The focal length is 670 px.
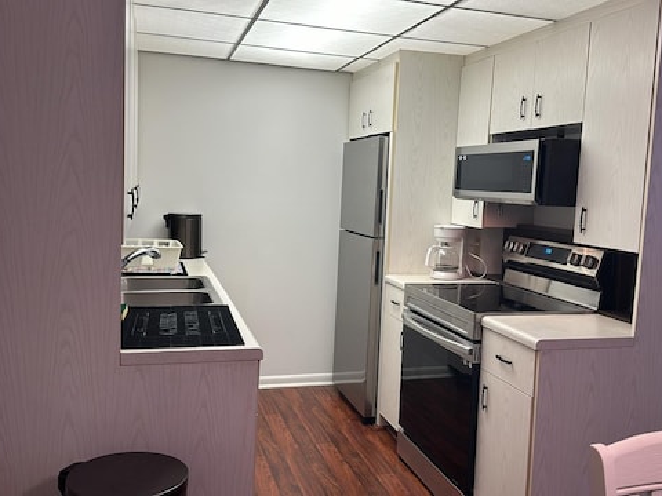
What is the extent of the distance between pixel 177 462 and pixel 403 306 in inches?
69.7

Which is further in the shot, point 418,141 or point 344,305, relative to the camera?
point 344,305

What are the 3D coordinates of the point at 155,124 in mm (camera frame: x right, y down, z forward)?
(-1068, -751, 4143)

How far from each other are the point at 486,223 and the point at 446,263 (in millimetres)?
401

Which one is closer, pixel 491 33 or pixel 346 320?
pixel 491 33

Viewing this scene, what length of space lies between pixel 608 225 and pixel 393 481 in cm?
156

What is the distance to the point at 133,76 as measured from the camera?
116 inches

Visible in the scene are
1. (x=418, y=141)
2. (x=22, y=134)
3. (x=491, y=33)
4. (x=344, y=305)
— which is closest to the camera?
(x=22, y=134)

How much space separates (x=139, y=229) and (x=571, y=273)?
2.56 metres

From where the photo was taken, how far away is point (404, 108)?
11.9ft

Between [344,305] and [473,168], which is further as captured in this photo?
[344,305]

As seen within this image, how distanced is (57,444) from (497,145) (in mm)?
2104

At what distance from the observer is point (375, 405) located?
3915mm

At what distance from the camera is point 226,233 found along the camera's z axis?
4.38 metres

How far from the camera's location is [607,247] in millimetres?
2567

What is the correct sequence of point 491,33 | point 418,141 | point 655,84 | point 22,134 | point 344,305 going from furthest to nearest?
point 344,305 → point 418,141 → point 491,33 → point 655,84 → point 22,134

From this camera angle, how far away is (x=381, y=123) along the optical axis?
384 cm

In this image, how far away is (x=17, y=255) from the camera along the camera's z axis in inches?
75.3

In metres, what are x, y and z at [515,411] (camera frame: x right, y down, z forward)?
(0.69, 0.61, 2.49)

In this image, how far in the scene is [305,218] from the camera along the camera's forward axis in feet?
14.8

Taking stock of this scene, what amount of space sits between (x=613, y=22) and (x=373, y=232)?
172 cm

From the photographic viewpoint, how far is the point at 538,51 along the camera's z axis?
295 centimetres

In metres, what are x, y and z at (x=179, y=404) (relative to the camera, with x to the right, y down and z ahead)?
(-0.46, 0.48, 2.08)
